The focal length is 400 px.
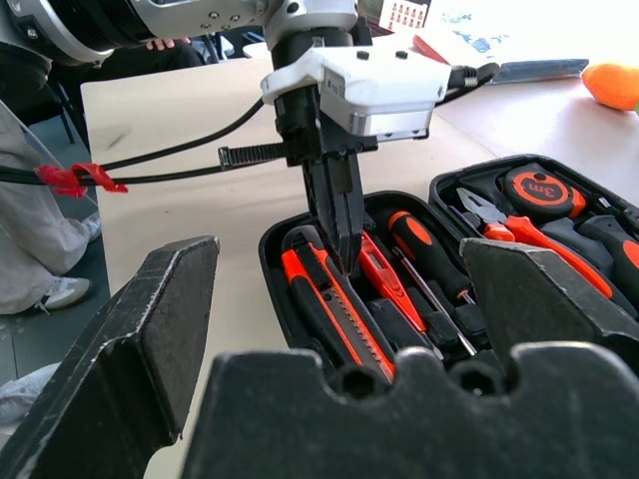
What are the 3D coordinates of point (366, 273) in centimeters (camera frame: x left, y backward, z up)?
(-3.5, -27.0, -2.4)

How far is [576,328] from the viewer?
62 millimetres

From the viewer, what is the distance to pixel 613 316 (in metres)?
0.06

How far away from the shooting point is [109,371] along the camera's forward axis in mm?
57

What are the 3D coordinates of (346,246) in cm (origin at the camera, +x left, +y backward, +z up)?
(-1.9, -24.2, -0.5)

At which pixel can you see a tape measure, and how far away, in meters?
(535, 187), 0.320 meters

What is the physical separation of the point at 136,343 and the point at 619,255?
0.31 metres

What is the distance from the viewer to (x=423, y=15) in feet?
2.33

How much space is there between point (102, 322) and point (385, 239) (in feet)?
0.82

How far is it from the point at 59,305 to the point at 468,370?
1.34m

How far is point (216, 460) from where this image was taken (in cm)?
4.1

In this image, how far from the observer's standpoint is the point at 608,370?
1.99 inches

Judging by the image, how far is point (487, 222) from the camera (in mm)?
293

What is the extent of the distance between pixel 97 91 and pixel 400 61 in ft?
1.69

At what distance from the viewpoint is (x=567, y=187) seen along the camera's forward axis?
32.0 centimetres

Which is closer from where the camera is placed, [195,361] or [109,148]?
[195,361]

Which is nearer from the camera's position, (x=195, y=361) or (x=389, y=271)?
(x=195, y=361)

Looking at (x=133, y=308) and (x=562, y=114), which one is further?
(x=562, y=114)
